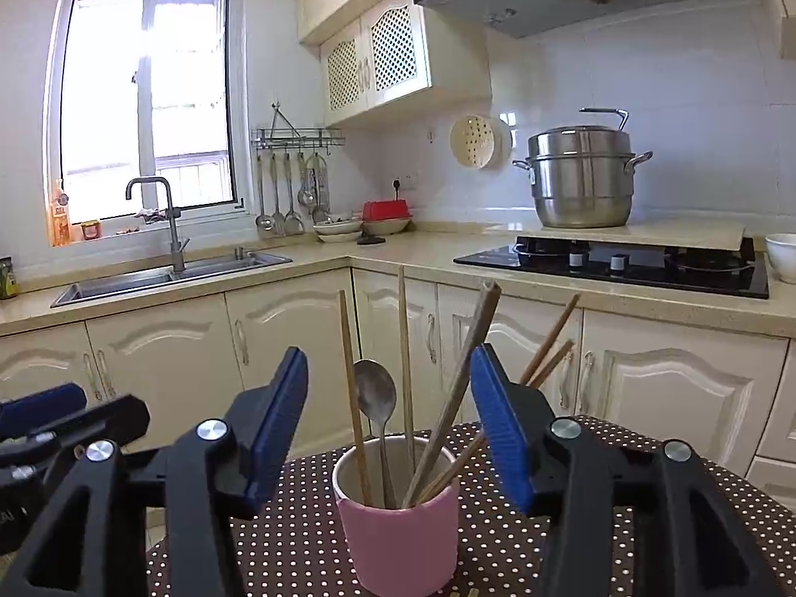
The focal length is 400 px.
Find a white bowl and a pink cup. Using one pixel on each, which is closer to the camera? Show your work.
White bowl: pixel (381, 226), depth: about 177.7 cm
Pink cup: pixel (403, 551), depth: about 19.9 cm
Compare the depths: 19.9 < 177.7
Closer to the camera: pink cup
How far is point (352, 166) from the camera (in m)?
1.955
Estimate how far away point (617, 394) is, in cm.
62.9
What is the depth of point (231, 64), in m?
1.615
